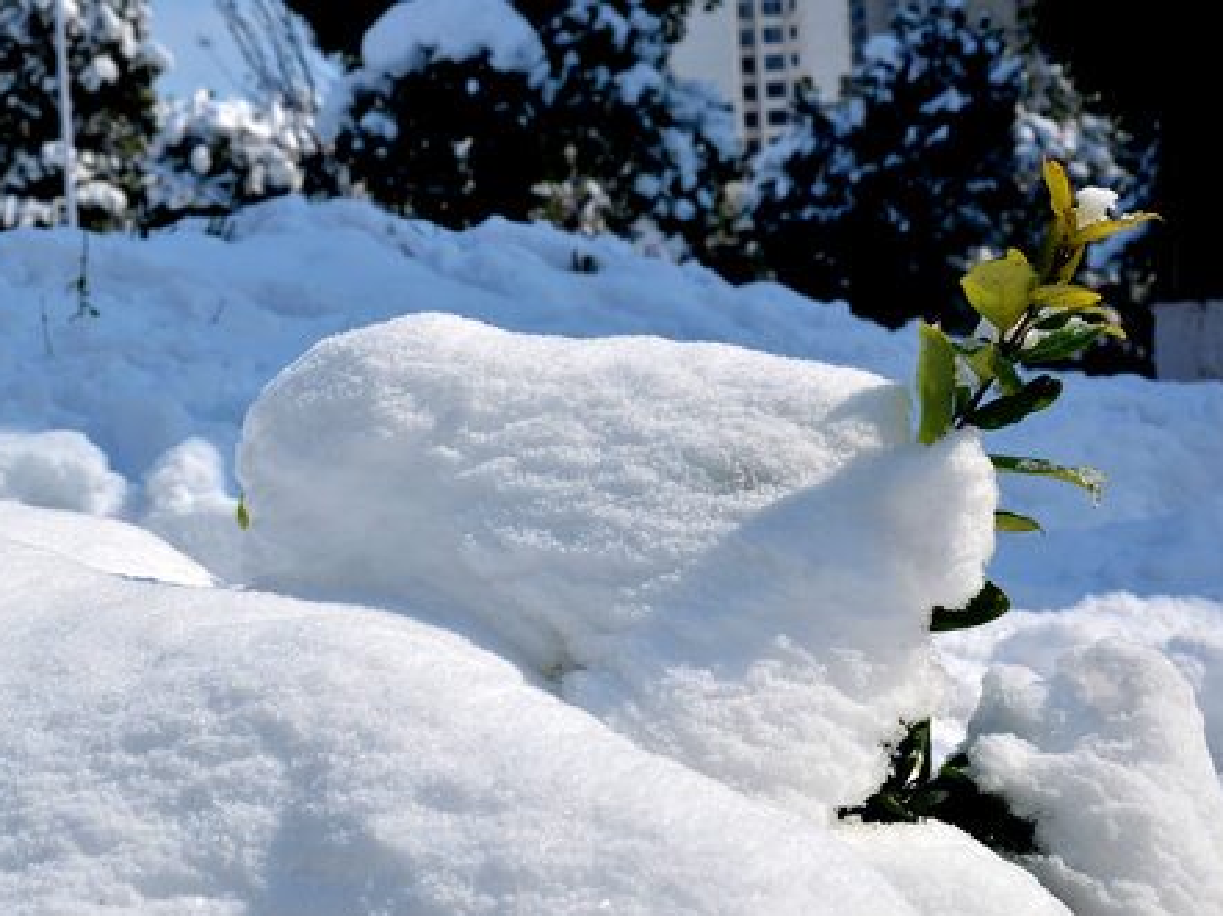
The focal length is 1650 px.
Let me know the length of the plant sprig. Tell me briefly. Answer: End to end, the plant sprig spans about 25.1 cm.
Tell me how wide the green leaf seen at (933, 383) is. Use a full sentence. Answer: A grasp on the green leaf seen at (933, 383) requires a jaw opening of about 2.1 cm.
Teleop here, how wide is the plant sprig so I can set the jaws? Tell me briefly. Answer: The width of the plant sprig is 10.6 cm.
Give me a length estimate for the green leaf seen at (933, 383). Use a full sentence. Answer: End to end, the green leaf seen at (933, 383) spans about 6.1 cm.
